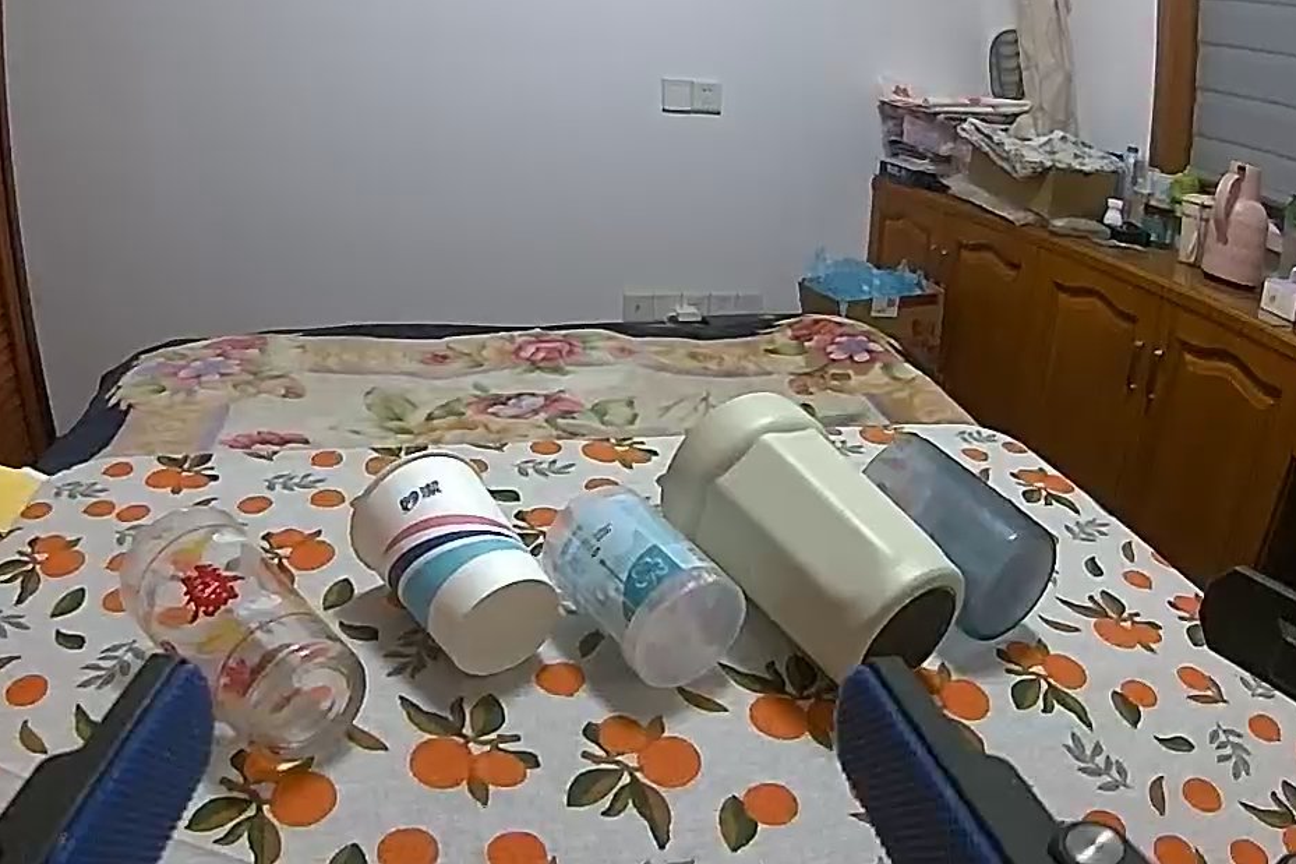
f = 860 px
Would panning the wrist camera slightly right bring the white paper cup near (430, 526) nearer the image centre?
no
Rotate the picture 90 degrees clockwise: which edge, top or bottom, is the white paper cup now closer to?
top
